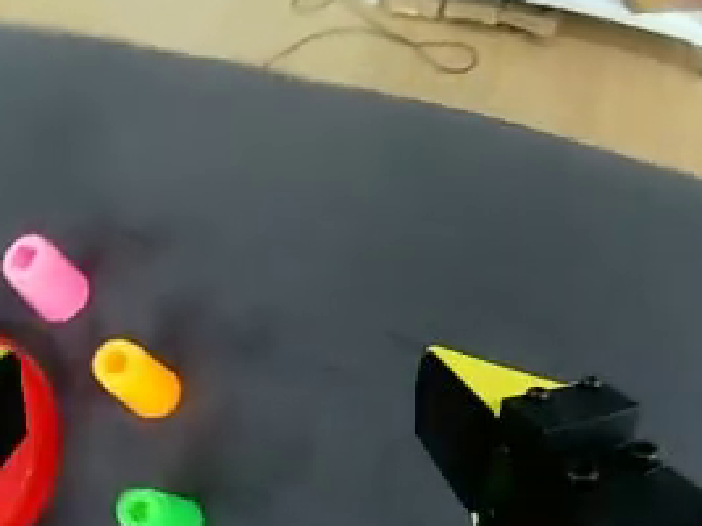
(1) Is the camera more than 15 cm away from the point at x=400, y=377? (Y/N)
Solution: Y
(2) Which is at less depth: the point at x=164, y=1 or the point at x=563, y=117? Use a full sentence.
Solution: Measured from the camera, the closer of the point at x=164, y=1 and the point at x=563, y=117 is the point at x=563, y=117.
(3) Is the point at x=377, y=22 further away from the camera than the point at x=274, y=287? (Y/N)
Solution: Y
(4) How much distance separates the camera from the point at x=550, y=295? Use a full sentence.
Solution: The point at x=550, y=295 is at a depth of 31.9 cm.
